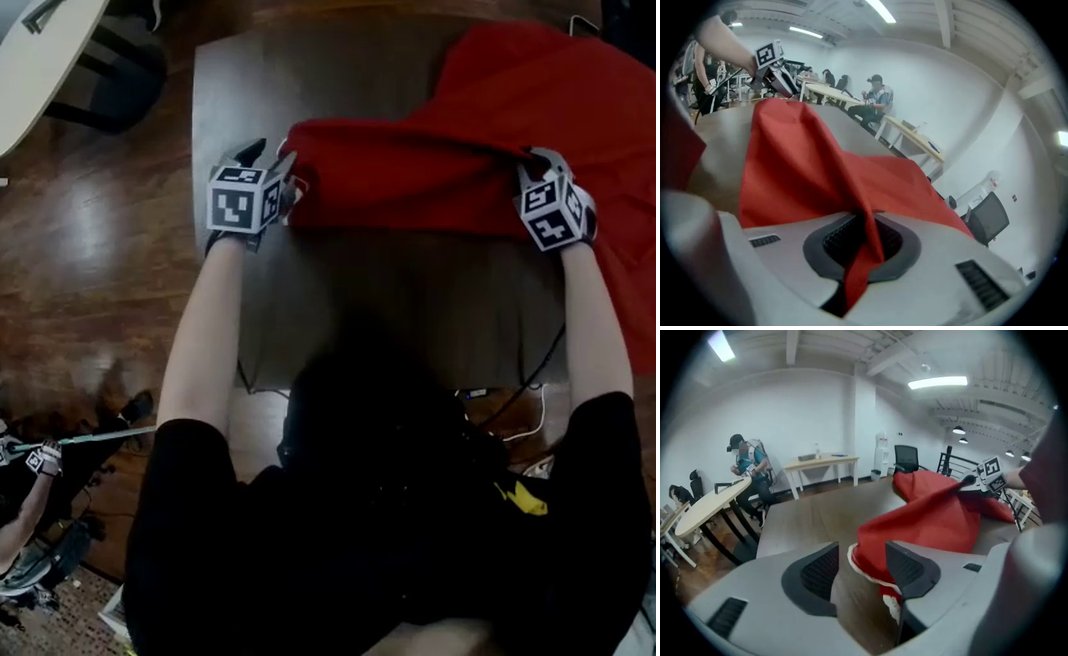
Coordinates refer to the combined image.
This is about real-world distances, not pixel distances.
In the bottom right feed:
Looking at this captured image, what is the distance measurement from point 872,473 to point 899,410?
93.12 inches

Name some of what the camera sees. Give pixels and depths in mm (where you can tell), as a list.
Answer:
- round white table [704, 508]
- long white desk [822, 463]: 1160 mm
- black office chair [905, 457]: 1637 mm
- seated person [746, 460]

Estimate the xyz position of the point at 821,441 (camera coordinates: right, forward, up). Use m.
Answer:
(-0.902, 1.852, 1.089)

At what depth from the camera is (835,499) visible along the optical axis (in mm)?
366

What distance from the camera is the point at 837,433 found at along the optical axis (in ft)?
6.421

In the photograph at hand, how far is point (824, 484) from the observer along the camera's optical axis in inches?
90.52

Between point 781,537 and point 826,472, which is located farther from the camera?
point 826,472

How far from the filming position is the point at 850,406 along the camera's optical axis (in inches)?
69.08

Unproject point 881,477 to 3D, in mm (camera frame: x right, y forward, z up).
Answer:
(559, 2914, 428)

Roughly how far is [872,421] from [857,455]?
37.32 inches

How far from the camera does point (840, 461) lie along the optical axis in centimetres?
127.7

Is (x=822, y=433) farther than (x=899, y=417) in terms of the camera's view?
No

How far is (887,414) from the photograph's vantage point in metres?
2.359

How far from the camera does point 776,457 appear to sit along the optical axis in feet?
4.777

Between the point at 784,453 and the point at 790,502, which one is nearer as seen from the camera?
the point at 790,502

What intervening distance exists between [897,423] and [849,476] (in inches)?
93.09

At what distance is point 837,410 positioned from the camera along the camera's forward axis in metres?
1.687

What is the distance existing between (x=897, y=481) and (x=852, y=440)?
202.7cm
